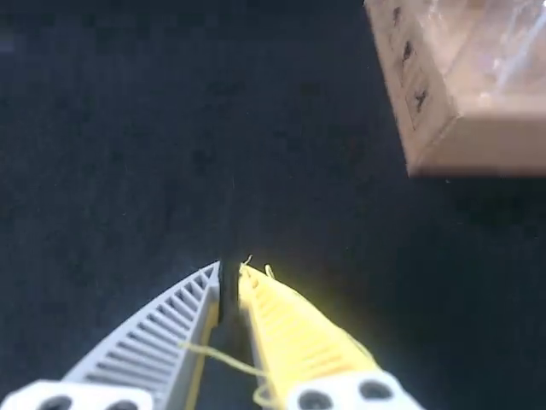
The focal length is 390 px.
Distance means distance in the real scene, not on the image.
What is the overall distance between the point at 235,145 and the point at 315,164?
45 millimetres

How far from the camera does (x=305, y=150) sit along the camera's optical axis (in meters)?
0.213

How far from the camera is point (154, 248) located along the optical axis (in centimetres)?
18.5

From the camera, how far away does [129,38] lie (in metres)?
0.246

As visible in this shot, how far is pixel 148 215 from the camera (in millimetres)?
192

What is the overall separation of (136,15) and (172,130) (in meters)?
0.097

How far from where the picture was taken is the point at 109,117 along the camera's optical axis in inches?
8.57

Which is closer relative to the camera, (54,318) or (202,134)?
(54,318)

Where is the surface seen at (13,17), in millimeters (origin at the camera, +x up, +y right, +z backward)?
(118, -162, -251)

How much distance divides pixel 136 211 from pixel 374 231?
119 mm

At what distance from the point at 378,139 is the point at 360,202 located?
4.3cm

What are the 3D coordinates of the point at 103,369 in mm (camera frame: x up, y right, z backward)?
(-36, -34, -83)

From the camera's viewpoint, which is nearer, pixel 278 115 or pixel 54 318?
pixel 54 318

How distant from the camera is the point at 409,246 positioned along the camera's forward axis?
0.191m

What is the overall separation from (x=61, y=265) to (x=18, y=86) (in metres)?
0.117

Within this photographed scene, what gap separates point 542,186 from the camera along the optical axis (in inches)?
8.23

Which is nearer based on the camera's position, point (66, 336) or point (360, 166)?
point (66, 336)

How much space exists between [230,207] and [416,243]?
9.4cm

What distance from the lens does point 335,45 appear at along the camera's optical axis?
9.86 inches

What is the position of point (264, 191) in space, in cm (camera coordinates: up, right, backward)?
(0.4, 0.1, -20.1)

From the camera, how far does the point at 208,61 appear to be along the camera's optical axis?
0.240 m
